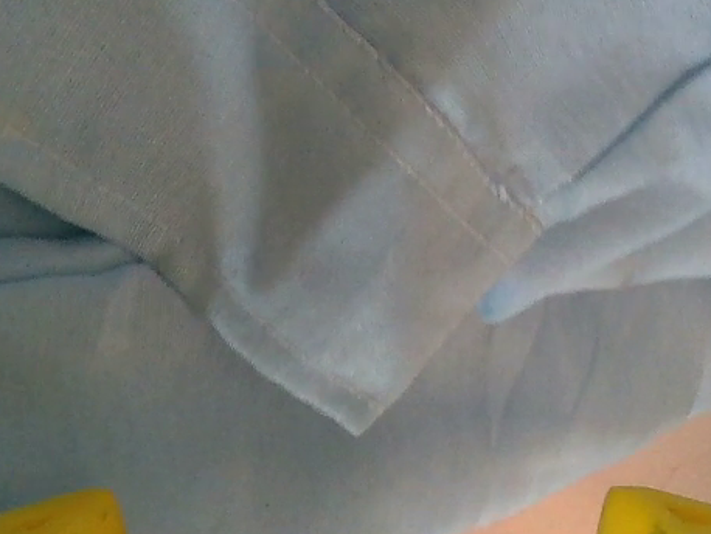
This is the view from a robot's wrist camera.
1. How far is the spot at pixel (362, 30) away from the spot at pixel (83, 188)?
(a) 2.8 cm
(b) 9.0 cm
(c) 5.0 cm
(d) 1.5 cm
c
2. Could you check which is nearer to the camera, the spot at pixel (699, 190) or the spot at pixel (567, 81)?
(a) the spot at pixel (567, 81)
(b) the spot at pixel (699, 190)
a
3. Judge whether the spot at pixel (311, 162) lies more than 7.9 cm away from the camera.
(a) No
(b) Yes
b
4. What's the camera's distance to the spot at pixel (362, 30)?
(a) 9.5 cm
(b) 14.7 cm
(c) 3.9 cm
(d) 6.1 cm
a
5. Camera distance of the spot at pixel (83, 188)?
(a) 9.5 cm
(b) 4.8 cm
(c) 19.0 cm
a
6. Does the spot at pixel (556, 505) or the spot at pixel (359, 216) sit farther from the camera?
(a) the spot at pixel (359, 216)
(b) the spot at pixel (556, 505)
b
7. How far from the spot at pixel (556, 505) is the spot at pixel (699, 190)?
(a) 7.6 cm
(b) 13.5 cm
b
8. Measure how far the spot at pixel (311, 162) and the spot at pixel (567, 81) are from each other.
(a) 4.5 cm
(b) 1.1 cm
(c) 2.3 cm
a
